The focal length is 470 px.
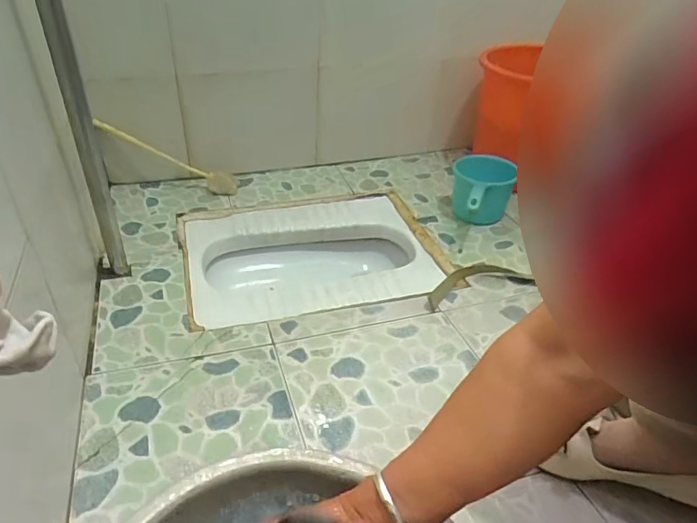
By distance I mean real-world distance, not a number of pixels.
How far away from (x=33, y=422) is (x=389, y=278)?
62.5 cm

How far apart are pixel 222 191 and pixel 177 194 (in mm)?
107

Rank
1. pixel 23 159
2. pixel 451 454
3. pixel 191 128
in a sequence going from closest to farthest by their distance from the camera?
1. pixel 451 454
2. pixel 23 159
3. pixel 191 128

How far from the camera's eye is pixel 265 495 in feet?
1.53

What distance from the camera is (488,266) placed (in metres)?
0.92

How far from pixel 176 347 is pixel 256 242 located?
374 millimetres

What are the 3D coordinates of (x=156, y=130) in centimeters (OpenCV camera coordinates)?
(-56.9, -38.7, 134.8)

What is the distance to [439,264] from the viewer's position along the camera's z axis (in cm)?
95.5

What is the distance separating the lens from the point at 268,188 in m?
1.17

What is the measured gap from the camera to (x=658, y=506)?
572mm

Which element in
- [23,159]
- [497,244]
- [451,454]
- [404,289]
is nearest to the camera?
[451,454]

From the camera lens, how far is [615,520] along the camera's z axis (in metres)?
0.56

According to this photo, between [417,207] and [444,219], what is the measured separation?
0.07 meters

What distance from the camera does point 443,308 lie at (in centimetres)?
84.4

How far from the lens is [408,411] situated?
2.164 ft

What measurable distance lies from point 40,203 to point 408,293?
65.5 centimetres

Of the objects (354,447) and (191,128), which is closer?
(354,447)

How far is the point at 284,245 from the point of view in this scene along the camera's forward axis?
1.07 metres

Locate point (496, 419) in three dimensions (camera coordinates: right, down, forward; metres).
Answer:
(0.107, 0.115, 0.353)

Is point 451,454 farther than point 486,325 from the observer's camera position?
No

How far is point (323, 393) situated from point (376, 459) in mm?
121

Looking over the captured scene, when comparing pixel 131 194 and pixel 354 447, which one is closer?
pixel 354 447

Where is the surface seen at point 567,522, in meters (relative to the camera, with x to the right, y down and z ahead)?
(0.247, 0.296, 0.557)
